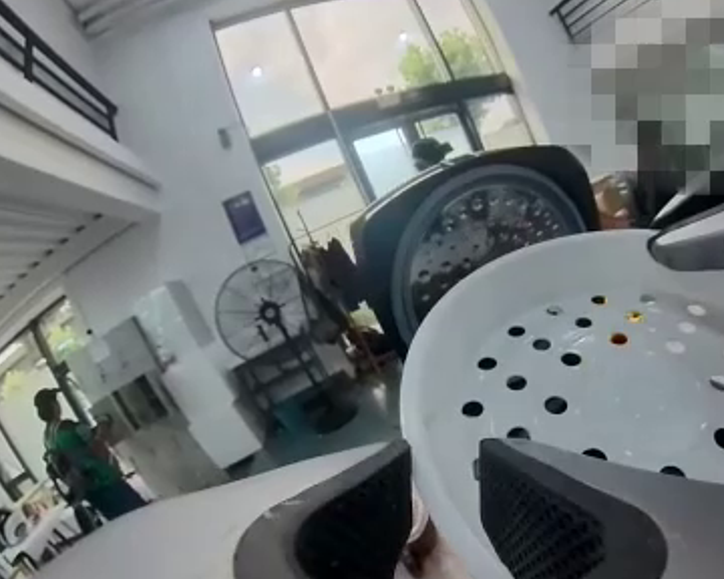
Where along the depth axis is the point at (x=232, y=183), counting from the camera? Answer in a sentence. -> Along the camera's viewing axis, the point at (x=232, y=183) is 2.93m out.
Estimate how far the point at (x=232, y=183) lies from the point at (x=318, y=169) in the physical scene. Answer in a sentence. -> The segment joining the point at (x=318, y=169) and the point at (x=232, y=183) has a length of 0.91m.
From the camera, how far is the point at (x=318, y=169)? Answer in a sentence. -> From where the picture was taken, the point at (x=318, y=169) is about 3.29m away.
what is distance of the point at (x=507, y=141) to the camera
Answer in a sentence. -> The point at (x=507, y=141) has a depth from the camera of 3.61m.
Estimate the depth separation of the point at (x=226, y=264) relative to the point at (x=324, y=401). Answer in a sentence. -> Relative to the point at (x=324, y=401), the point at (x=226, y=264) is further back by 0.39m.
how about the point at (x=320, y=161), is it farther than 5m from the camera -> No.
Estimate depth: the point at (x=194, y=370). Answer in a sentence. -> The distance between the camera and the point at (x=194, y=370) comes out to 2.53m.
